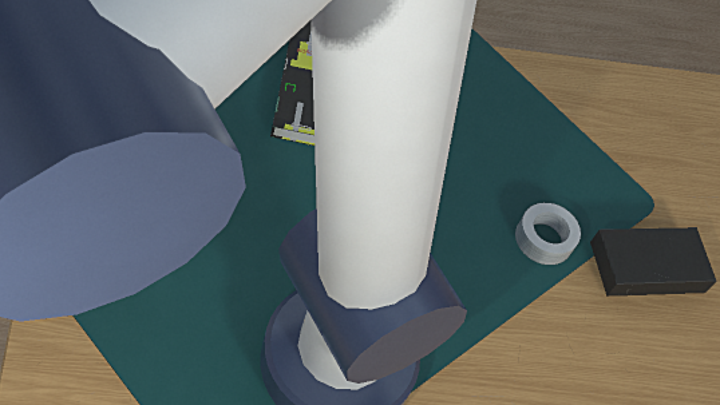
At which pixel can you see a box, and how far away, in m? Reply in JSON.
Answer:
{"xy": [652, 261], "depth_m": 0.917}

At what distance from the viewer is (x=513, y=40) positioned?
2097mm

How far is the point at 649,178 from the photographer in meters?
1.00

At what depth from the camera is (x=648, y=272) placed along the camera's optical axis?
910 mm

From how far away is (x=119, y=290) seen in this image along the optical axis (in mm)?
342

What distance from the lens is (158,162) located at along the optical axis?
0.29 metres

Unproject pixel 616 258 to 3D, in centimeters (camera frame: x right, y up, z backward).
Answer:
(21.4, -4.7, -91.1)

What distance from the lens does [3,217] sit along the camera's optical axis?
0.904ft

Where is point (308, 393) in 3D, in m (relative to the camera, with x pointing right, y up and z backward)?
(-0.037, -0.139, -0.771)

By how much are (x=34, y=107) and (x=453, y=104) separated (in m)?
0.26

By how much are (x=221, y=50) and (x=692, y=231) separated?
0.71 m

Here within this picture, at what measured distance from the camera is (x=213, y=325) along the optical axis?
82.4cm

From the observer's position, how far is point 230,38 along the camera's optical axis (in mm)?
316
